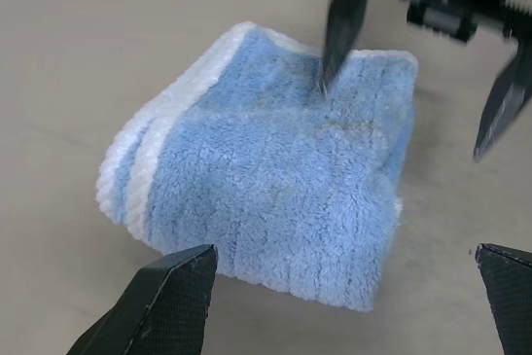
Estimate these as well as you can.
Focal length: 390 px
I'd like to know the width of the towel. Tell me briefly.
Around 11.3 cm, I'd say.
